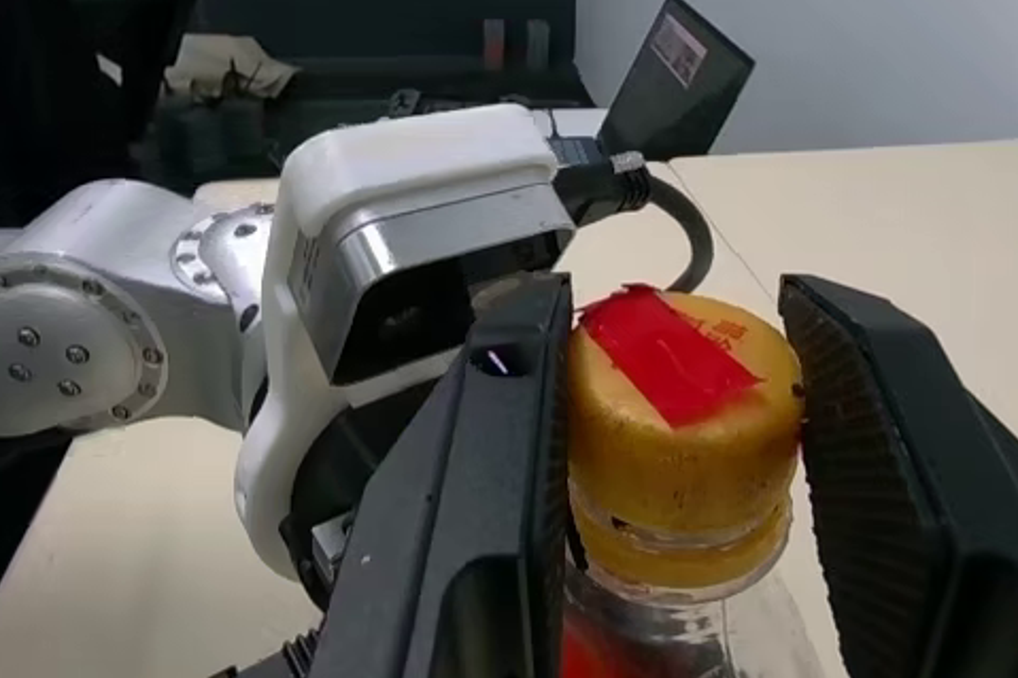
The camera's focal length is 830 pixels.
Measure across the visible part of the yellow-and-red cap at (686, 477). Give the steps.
Physical size ≈ 3.2 cm
Endpoints: (686, 296), (686, 587)
Size in the image = 587 - 296 = 291 px
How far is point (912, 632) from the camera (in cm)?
6.4
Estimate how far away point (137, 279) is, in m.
0.21
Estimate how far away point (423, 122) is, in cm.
14.1
